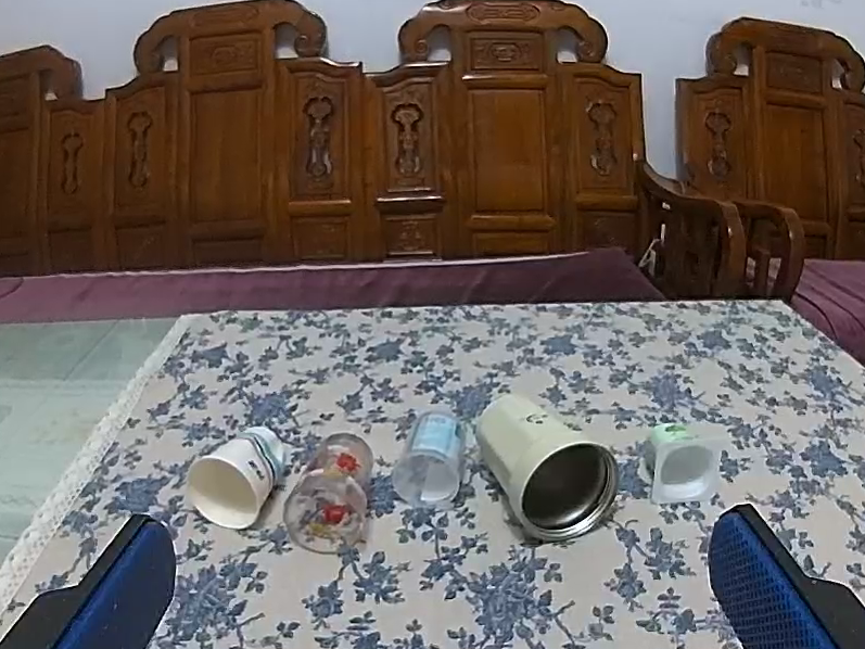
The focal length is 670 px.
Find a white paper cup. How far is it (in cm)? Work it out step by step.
Location: (230, 484)
Edges: (204, 455), (270, 493)
Apparent size = √((270 − 204)² + (493 − 455)²) = 76 px
Actual size ≈ 6.5 cm
Depth = focal length × actual size ÷ apparent size = 670 × 6.5 ÷ 76 = 57.3 cm
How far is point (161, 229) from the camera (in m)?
1.627
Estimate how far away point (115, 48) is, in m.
1.561
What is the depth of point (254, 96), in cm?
158.2
